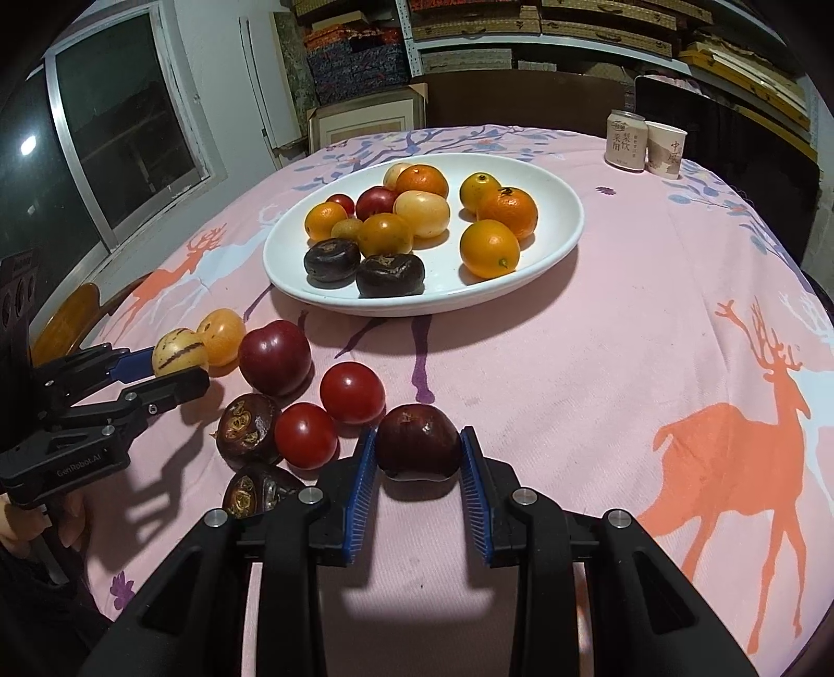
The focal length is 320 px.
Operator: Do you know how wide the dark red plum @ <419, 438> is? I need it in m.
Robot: It's about 0.030 m across.
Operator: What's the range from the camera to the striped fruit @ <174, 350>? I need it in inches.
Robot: It's roughly 5.6 in from the lens.
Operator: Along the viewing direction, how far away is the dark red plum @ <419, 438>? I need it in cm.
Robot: Somewhere near 10.6 cm.
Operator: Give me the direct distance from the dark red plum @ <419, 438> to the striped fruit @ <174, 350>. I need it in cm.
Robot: Around 14.5 cm, point to point.
